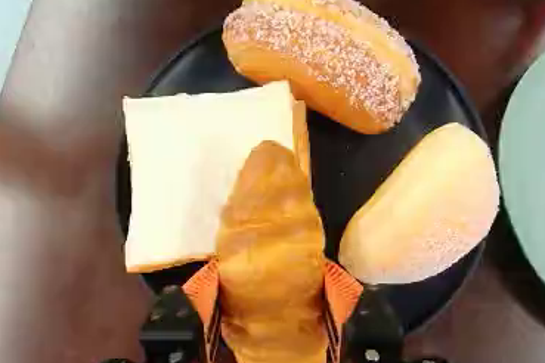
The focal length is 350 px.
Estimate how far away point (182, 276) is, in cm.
23.1
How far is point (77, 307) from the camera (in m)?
0.239
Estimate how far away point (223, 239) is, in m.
0.172
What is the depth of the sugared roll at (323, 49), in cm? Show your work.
Actual span ≈ 12.6 cm
Edges: (239, 8), (414, 94)
Apparent span = √((414 − 239)² + (94 − 8)²) = 195 px
Depth = focal length × actual span / apparent span = 350 × 12.6 / 195 = 22.6 cm
